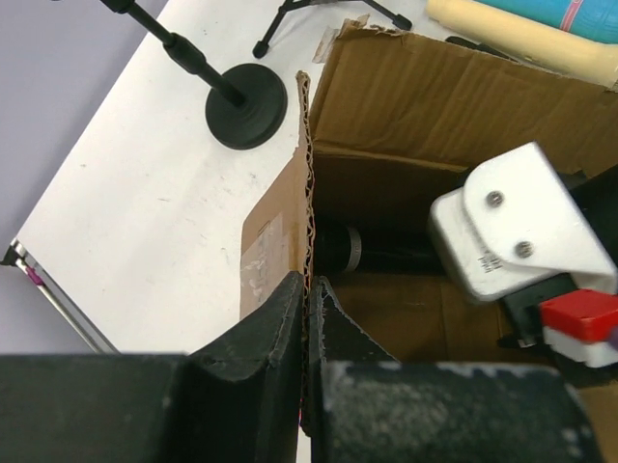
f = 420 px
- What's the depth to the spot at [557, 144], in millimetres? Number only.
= 233
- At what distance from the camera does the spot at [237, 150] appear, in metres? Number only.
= 0.531
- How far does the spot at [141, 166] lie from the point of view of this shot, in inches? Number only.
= 22.9
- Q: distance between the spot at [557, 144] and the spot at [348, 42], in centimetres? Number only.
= 13.9
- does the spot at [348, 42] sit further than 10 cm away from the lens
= Yes
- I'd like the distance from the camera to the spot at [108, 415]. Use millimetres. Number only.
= 31
